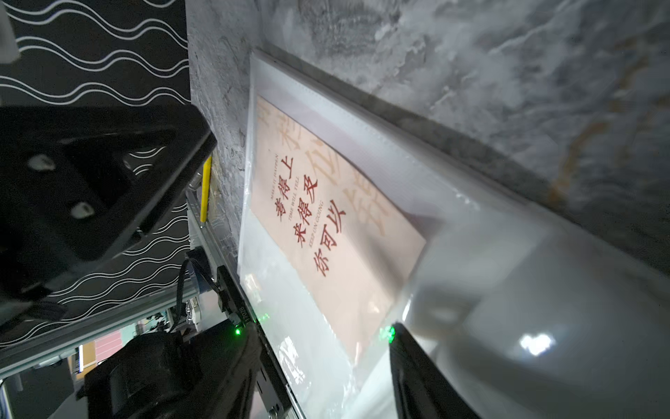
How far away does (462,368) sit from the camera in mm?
87

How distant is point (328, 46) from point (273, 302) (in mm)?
200

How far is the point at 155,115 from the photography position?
115mm

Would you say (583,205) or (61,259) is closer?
(583,205)

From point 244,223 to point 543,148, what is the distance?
0.237m

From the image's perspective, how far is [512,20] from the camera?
0.067m

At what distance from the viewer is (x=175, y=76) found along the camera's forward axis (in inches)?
14.09

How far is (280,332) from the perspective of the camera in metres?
0.226

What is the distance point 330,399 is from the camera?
168 mm

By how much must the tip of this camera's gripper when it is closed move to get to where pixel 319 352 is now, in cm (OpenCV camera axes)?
(-0.5, 4.9, 7.5)

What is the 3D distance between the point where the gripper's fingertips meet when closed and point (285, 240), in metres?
0.093

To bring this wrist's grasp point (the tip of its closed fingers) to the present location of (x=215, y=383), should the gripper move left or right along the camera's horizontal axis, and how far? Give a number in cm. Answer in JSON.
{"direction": "left", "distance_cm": 3.2}

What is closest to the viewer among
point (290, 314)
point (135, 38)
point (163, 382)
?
point (290, 314)

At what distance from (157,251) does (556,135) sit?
626 millimetres

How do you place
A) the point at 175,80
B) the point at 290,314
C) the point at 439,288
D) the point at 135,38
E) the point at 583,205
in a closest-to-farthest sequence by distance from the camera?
1. the point at 583,205
2. the point at 439,288
3. the point at 290,314
4. the point at 135,38
5. the point at 175,80

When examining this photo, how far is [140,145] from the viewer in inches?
4.89

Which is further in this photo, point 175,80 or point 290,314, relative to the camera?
point 175,80

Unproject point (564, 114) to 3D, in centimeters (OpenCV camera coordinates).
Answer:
(6.5, -2.3, 6.3)

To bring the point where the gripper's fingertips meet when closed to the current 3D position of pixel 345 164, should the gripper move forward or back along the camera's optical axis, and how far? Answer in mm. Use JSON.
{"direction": "forward", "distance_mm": 18}

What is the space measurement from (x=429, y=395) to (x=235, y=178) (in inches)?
9.65

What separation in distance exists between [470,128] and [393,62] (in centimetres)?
4.1

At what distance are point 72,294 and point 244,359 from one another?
0.581m

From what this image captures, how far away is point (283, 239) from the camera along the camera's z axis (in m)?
0.182

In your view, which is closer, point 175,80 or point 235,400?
point 235,400

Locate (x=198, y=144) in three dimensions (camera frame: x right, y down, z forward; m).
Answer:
(-0.066, -0.030, 0.123)

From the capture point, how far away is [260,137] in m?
0.178

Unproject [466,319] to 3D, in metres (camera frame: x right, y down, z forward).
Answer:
(0.050, 0.038, 0.083)
